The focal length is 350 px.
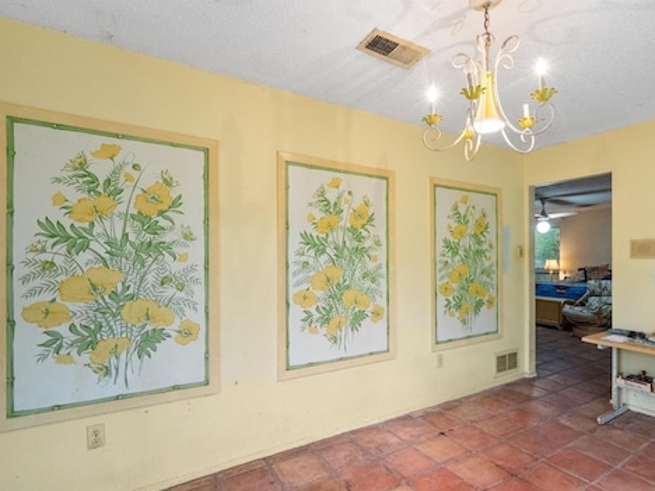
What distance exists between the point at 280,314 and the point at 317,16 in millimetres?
1743

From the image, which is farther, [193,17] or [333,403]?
[333,403]

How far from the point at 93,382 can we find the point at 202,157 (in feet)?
4.60

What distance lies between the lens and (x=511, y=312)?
3.54m

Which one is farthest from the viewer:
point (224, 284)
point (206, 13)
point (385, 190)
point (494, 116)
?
point (385, 190)

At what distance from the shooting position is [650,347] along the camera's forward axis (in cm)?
235

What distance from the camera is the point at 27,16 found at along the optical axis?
1.98 m

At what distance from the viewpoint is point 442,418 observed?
2.76 m

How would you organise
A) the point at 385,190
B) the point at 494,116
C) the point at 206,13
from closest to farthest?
the point at 494,116 < the point at 206,13 < the point at 385,190

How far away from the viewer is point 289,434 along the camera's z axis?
247 cm

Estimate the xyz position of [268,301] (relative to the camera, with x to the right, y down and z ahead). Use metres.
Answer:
(-0.38, 0.39, 2.46)

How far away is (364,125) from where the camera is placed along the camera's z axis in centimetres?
286

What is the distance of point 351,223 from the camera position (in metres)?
2.74

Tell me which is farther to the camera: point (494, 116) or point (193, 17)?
point (193, 17)

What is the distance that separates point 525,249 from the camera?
11.9ft

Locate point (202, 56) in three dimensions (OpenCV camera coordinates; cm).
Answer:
(-70, -108, 223)

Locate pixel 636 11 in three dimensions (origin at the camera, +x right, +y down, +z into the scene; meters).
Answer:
(1.47, -1.11, 1.58)

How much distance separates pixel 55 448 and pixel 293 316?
1.39 m

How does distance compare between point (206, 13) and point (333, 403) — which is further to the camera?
point (333, 403)

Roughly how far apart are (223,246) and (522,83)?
2.23 metres

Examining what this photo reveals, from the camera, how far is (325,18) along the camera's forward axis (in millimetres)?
1815

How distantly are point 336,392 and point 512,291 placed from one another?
2.22 metres

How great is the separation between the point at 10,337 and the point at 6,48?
1411 mm
